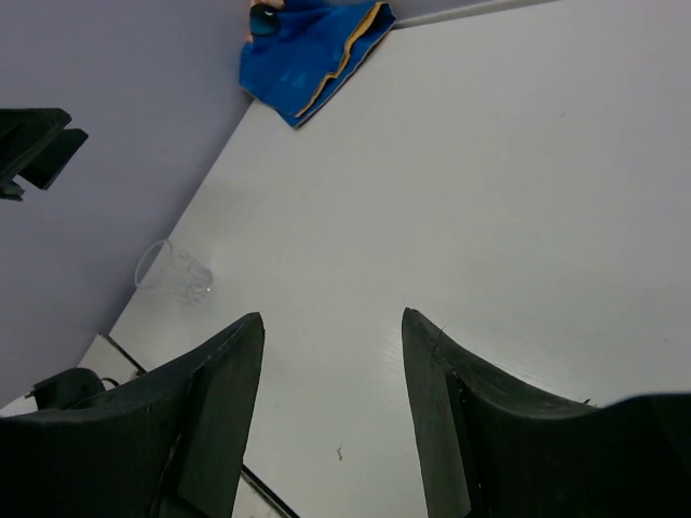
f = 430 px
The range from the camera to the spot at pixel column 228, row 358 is 102 mm.
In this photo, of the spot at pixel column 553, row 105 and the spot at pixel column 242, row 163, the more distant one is the spot at pixel column 242, row 163.
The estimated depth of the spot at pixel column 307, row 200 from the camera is 635 mm.
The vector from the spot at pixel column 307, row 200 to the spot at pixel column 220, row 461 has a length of 556 mm.
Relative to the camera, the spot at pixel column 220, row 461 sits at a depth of 96 mm.
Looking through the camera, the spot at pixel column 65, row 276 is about 754 mm away.
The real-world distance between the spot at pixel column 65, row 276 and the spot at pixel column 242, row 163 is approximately 375 mm.
